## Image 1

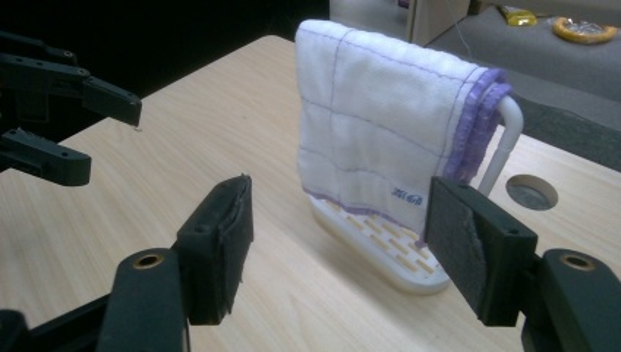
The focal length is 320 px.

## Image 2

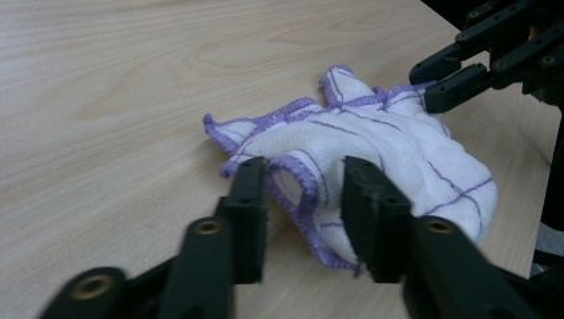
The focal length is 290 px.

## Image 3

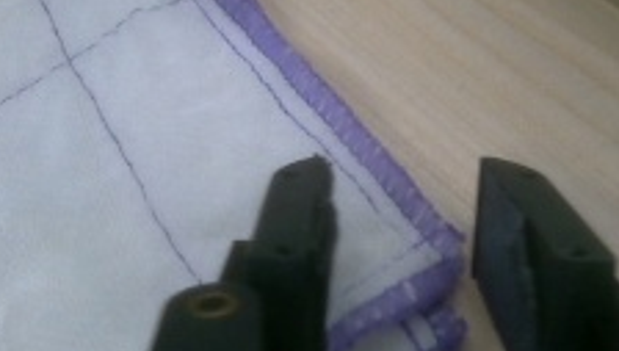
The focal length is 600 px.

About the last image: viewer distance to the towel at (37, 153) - 12.4 centimetres
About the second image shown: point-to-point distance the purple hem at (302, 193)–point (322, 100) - 13.9 centimetres
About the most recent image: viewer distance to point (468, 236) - 10.3 centimetres
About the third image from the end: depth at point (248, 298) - 29.9 centimetres
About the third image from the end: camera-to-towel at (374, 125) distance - 20.3 centimetres
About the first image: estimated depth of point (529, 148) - 38.3 centimetres
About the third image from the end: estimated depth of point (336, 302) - 28.8 centimetres
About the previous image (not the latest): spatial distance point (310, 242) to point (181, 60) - 15.1 centimetres
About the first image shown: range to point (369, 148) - 21.6 centimetres
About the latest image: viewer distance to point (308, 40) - 14.5 centimetres
